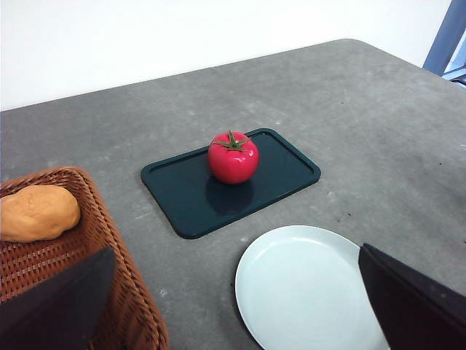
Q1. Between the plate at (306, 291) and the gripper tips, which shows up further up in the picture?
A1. The gripper tips are further up in the picture.

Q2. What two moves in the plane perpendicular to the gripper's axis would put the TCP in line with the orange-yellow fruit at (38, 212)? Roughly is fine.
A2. In gripper coordinates, pointing the fingers straight at the orange-yellow fruit at (38, 212) calls for a shift of 23 cm to the left and 10 cm down.

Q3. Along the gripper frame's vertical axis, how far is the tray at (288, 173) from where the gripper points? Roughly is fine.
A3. The up/down offset of the tray at (288, 173) from the tool axis, in gripper coordinates, is 12 cm down.

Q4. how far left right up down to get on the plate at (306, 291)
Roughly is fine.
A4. To point right at the plate at (306, 291), I need to shift 8 cm to the right and 20 cm down.

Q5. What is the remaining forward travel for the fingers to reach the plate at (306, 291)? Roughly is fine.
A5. For the fingertips to be even with the plate at (306, 291), the arm must advance 22 cm.

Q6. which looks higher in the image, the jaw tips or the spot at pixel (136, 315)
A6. The jaw tips are higher in the image.

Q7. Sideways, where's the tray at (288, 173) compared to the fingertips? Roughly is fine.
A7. Taken left-right from the claw, the tray at (288, 173) is located 8 cm to the right.

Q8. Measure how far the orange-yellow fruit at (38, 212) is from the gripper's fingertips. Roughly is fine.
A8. The distance separating the orange-yellow fruit at (38, 212) from the fingertips is 34 cm.

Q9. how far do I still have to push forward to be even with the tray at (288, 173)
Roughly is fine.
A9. Only counting the approach direction, the tray at (288, 173) is forward of the fingertip plane by 42 cm.

